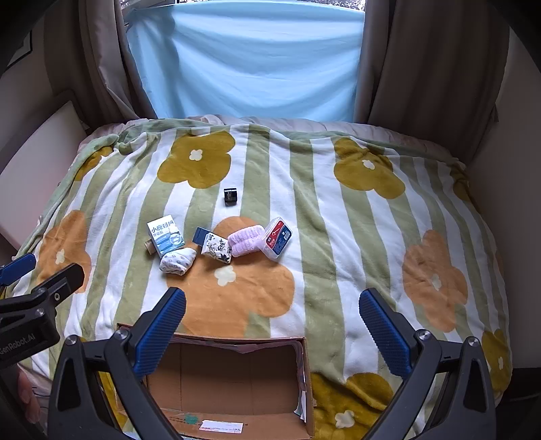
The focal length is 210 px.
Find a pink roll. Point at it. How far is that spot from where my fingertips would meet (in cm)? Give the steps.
Where the fingertips would meet: at (272, 288), depth ≈ 12.9 cm
Pink roll: at (245, 241), depth ≈ 41.3 cm
Ahead = object depth - fingertip depth = 41.3 - 12.9 = 28.4 cm
Right of the fingertips ≈ -5.2 cm
Down from the fingertips ≈ -1.6 cm
Straight-line distance = sqrt(ahead^2 + right^2 + down^2) = sqrt(28.4^2 + (-5.2)^2 + (-1.6)^2) = 28.9 cm
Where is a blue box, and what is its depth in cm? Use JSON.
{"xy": [200, 236], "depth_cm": 42.4}
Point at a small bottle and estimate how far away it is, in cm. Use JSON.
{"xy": [147, 246], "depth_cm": 41.3}
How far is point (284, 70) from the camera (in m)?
0.721
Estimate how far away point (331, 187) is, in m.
0.538
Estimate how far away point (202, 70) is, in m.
0.715
